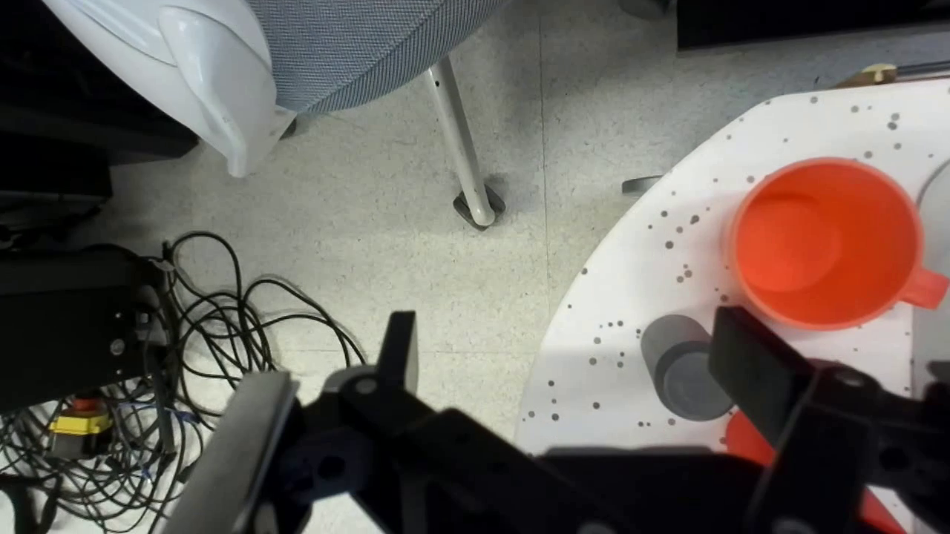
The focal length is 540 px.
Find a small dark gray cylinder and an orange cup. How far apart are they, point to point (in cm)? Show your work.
Small dark gray cylinder: pixel (683, 371), depth: about 17.7 cm
Orange cup: pixel (824, 245), depth: about 20.7 cm
Gap in the image plane: about 7.8 cm
Depth gap = 20.7 - 17.7 = 3.0 cm
Distance = sqrt(gap in the image plane^2 + depth gap^2) = sqrt(7.8^2 + 3.0^2) = 8.4 cm
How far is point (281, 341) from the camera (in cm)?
91.1
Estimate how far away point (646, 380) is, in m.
0.242
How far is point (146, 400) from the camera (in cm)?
97.4
